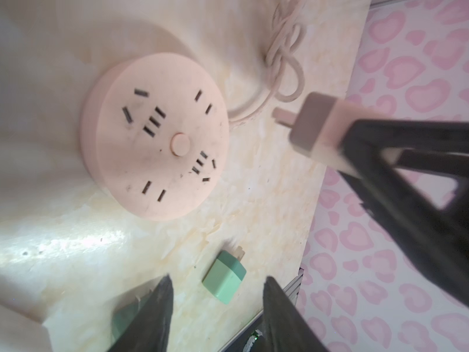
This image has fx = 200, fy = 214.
Operator: Relative to the hand, does the round power strip @ (154,125) fall on the left or right?
Robot: Easy: left.
Operator: Relative to the hand, does the mint green plug @ (227,273) fall on the left or right?
Robot: Easy: right.
Operator: In the direction the gripper is pointing, how far off is the mint green plug @ (227,273)?
Robot: 9.2 cm from the fingertips.
Operator: How much farther forward along the approach axis is the round power strip @ (154,125) than the fingertips?
Robot: About 5.2 cm along the axis.
